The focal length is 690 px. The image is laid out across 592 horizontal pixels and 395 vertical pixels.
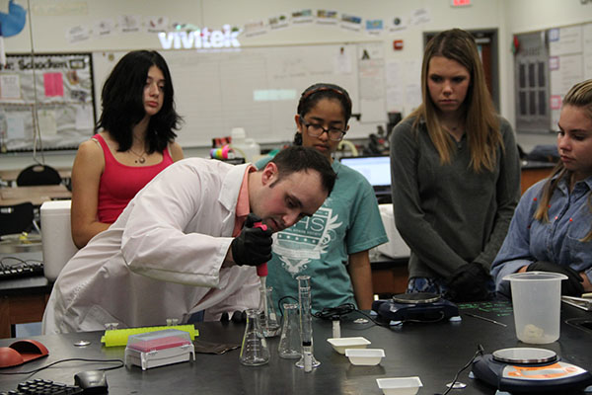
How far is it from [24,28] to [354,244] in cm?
598

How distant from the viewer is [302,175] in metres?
1.66

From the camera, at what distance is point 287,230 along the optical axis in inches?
81.4

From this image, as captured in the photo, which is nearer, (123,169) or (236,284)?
(236,284)

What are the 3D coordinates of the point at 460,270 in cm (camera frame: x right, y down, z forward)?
(51, 22, 211)

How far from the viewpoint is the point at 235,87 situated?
7.42 meters

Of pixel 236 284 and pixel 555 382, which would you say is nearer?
pixel 555 382

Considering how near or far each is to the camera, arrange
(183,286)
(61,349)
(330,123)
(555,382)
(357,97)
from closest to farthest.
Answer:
(555,382) < (61,349) < (183,286) < (330,123) < (357,97)

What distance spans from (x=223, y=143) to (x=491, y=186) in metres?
2.81

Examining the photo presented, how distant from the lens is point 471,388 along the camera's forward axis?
1199mm

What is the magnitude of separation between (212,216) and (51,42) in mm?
5965

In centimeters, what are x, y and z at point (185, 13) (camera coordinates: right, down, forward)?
(-119, -197, 734)

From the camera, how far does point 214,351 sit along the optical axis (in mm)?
1462

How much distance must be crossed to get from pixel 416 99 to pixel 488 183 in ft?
18.6

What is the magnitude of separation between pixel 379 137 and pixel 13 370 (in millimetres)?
6031

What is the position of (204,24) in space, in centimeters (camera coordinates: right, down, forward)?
(-98, -186, 736)

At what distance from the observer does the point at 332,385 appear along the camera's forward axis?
1241mm

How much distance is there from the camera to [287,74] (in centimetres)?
753

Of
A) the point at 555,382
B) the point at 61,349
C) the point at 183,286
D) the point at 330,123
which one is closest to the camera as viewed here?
the point at 555,382

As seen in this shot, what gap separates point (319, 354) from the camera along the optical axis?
56.5 inches

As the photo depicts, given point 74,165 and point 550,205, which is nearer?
point 550,205

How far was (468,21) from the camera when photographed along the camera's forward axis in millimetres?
7938

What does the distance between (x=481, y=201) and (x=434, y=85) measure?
1.34 ft
